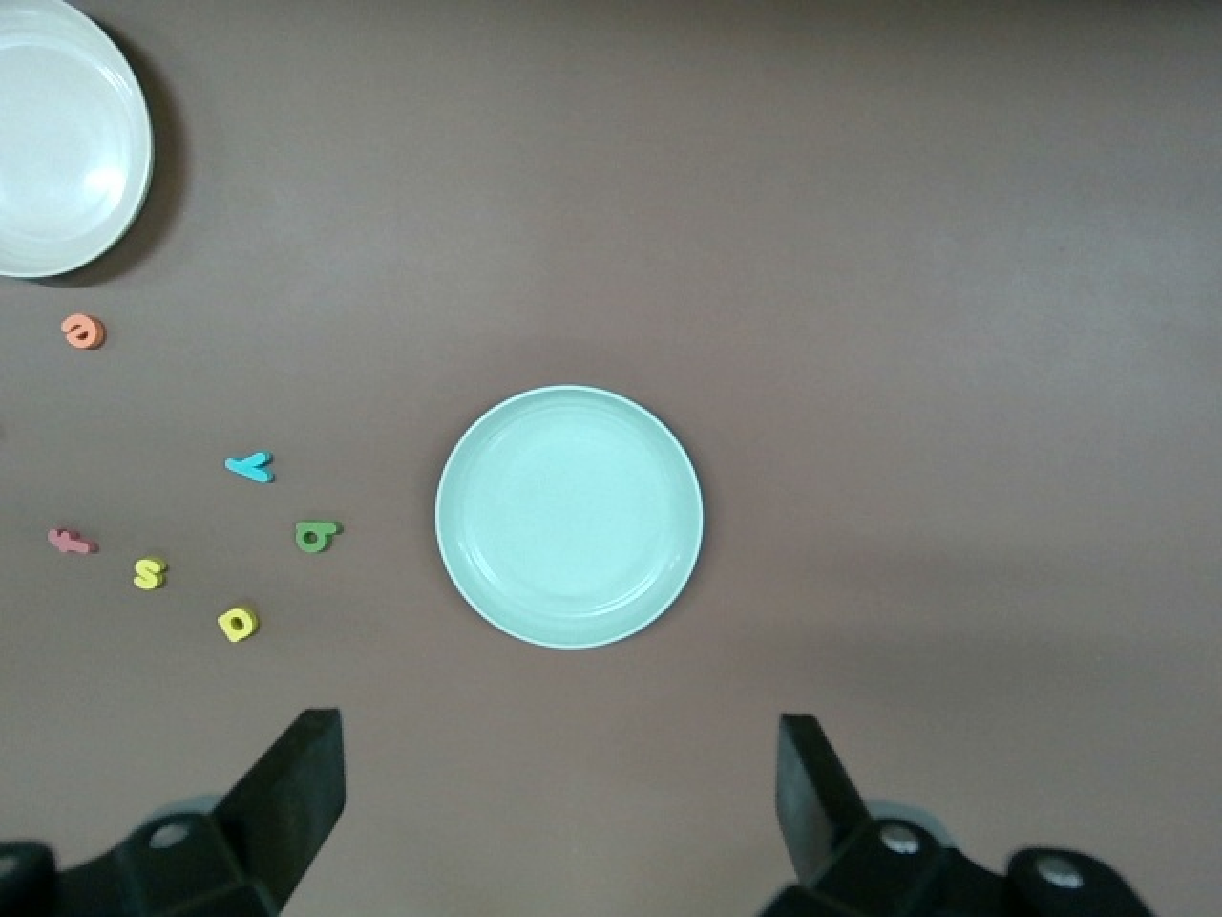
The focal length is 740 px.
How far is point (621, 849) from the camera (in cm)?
60.5
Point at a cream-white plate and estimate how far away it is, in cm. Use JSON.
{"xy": [60, 136], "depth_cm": 54.4}
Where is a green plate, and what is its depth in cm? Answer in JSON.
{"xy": [569, 518], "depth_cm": 56.6}
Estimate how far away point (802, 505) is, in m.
0.562
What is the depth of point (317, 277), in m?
0.556
